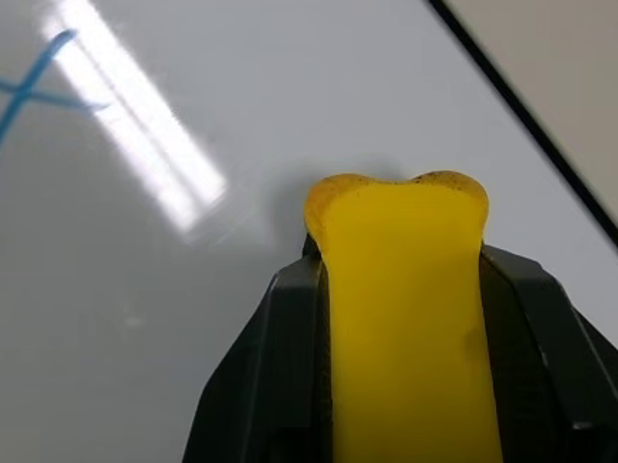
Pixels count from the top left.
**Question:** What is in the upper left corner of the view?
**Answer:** It is a blue cross-shaped mark, partly cut off by the edge of the view.

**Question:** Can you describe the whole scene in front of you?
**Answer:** A yellow piece with a darkened, rounded end sits between black jaw-like parts, in front of a shiny white surface. Crossing blue lines are partly visible on that surface, along with a bright reflection of light. A black line separates the white surface from a beige area.

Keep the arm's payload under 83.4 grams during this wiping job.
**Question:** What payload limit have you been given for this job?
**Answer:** Under 83.4 grams

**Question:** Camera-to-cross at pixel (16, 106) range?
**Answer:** roughly 12.1 cm

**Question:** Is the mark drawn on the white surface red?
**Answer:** No, the mark on the white surface is blue.

